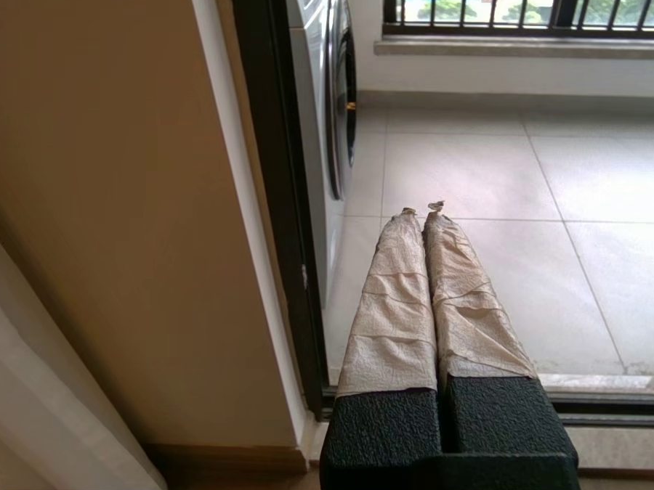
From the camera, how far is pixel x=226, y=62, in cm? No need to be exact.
about 49 centimetres
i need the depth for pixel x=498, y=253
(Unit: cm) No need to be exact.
about 140 centimetres
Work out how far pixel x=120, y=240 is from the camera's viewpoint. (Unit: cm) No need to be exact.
about 60 centimetres
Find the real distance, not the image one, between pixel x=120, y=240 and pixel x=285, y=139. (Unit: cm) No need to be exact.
about 23 centimetres
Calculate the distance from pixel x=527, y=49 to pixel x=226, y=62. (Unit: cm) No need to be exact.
about 185 centimetres
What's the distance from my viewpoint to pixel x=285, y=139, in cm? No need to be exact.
about 57 centimetres
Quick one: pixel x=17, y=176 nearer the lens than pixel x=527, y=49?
yes
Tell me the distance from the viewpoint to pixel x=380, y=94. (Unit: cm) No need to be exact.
about 215 centimetres
